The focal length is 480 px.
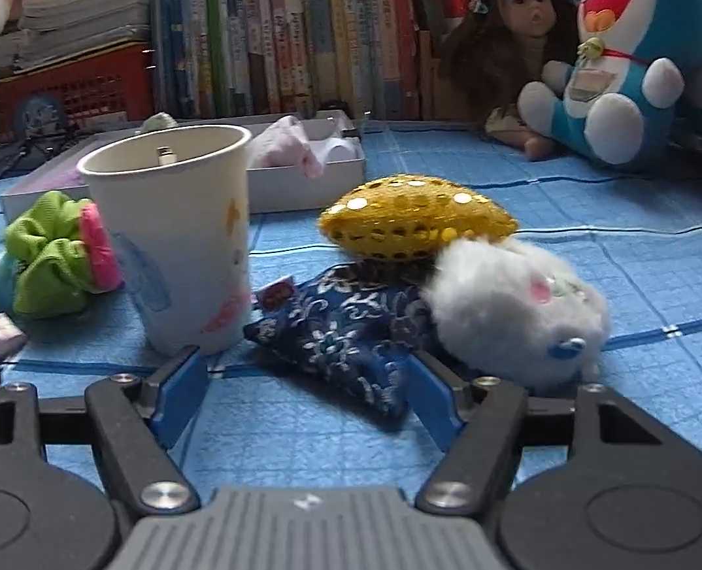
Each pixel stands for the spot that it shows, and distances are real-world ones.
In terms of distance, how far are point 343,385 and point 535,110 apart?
0.404m

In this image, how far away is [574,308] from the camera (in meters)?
0.163

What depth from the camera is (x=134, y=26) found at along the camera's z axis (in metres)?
0.520

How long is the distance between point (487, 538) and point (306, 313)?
0.146 meters

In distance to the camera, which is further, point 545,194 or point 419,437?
point 545,194

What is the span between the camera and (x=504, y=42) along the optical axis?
488mm

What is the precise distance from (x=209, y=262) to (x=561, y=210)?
258 mm

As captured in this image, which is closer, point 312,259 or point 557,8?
point 312,259

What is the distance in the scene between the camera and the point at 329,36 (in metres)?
0.603

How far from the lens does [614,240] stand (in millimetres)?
284

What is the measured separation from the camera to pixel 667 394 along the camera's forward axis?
167 millimetres

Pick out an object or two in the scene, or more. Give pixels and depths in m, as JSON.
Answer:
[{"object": "dark blue flowery pouch", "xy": [341, 338], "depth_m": 0.182}, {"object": "white fluffy toy", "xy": [517, 312], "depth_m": 0.158}]

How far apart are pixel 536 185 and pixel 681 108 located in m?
0.210

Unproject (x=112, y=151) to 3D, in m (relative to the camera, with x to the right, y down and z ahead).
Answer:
(-0.110, -0.060, 0.201)

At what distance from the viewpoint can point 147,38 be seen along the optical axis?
0.547m

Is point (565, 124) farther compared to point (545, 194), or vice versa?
point (565, 124)

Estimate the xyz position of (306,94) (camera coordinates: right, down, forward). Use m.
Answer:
(-0.059, -0.261, 0.634)

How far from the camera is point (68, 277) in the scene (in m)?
0.210
